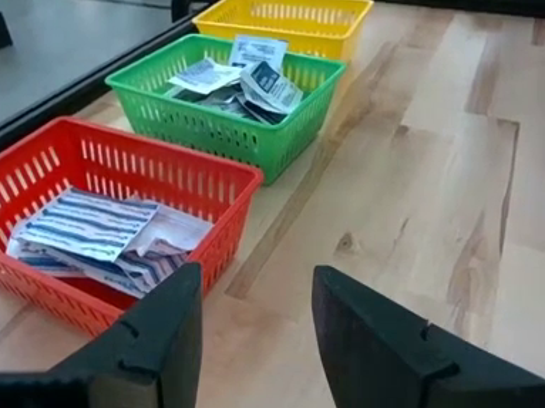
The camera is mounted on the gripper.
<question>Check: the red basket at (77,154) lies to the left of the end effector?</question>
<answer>Yes.</answer>
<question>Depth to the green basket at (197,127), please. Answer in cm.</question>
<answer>32.8 centimeters.</answer>
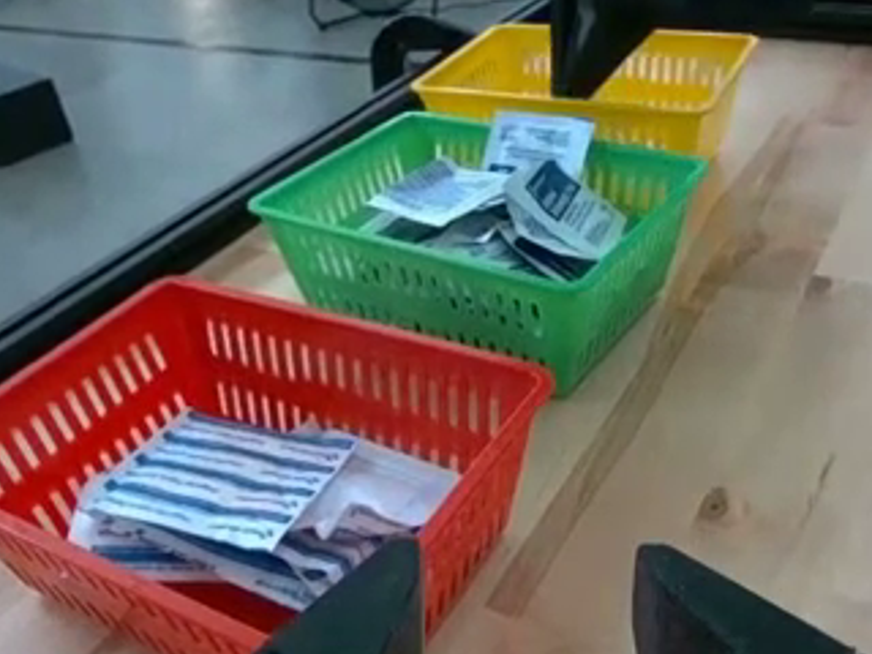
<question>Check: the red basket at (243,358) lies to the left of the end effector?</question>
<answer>Yes.</answer>
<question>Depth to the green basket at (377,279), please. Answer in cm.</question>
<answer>33.9 centimeters.</answer>
